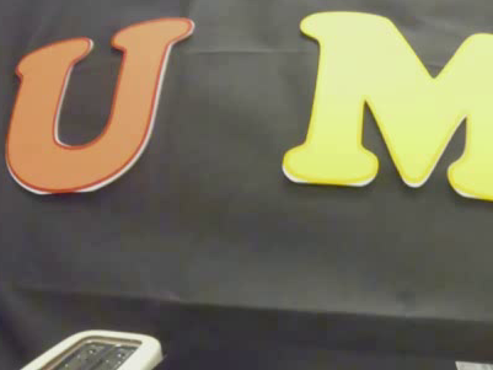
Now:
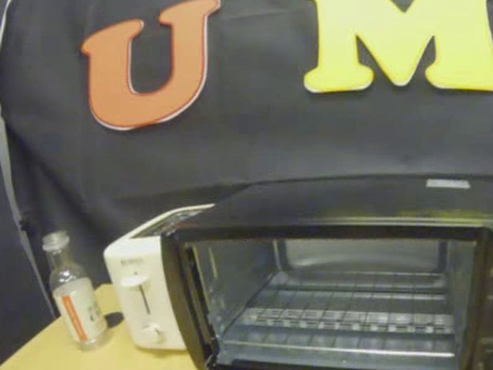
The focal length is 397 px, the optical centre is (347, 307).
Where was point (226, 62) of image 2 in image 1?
[181, 115]
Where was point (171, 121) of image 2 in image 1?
[97, 192]
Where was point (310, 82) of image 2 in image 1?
[291, 165]
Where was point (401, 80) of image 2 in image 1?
[415, 178]
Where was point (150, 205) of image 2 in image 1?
[61, 308]
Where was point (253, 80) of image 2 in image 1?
[213, 149]
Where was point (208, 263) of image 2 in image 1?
out of view
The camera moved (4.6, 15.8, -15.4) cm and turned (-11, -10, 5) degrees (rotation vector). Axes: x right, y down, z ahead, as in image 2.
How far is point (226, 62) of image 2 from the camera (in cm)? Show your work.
In image 1: (181, 115)
Lens distortion: too large to triangulate
Depth ≈ 53.1 cm
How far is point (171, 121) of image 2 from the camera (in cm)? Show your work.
In image 1: (97, 192)
Lens distortion: too large to triangulate
Depth ≈ 58.0 cm
